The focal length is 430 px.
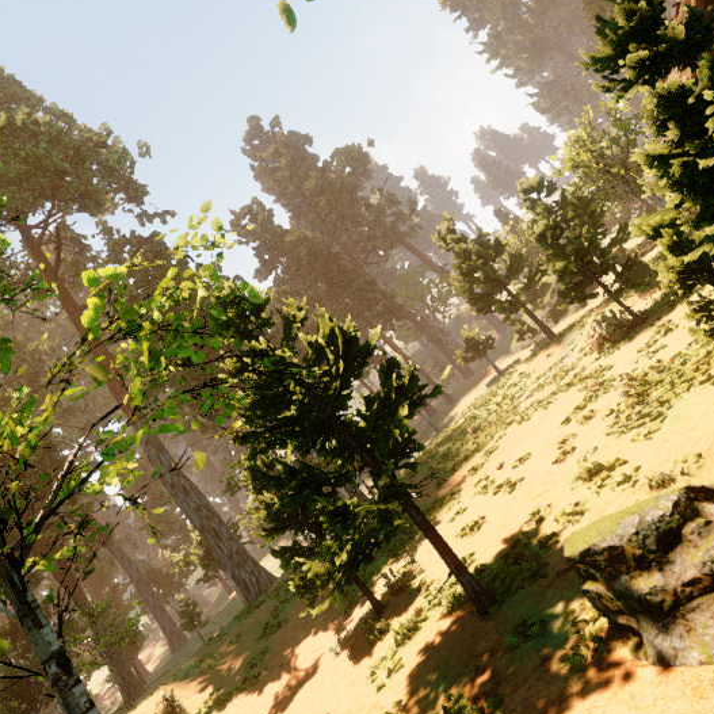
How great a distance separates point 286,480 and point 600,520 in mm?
5521

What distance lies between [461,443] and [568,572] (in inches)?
702

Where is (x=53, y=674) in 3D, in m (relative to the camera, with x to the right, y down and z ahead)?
(-3.83, 3.96, 5.61)

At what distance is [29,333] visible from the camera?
63.9m

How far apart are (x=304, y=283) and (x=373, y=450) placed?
145ft

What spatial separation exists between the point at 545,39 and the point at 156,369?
98646mm

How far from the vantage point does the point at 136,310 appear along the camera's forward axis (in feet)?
16.4

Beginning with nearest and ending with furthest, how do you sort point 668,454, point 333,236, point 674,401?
point 668,454
point 674,401
point 333,236

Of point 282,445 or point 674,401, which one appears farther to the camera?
point 674,401

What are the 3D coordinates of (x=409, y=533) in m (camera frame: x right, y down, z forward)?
(2.14, 7.20, 18.52)

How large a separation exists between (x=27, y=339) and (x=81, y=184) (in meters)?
48.1

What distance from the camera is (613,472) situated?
32.5 ft

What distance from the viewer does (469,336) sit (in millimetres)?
39671

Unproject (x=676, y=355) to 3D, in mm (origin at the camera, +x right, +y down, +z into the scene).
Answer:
(8615, -84, 12018)

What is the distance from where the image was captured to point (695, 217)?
6292 millimetres

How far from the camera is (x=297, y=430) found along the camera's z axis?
34.8ft

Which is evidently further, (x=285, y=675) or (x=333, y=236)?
(x=333, y=236)

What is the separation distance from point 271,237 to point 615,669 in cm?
5357

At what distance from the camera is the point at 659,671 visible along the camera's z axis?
5114mm

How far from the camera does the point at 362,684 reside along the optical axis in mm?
10405

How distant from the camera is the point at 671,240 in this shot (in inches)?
315

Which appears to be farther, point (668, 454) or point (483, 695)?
point (668, 454)

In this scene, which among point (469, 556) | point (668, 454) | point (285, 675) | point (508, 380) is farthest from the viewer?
point (508, 380)
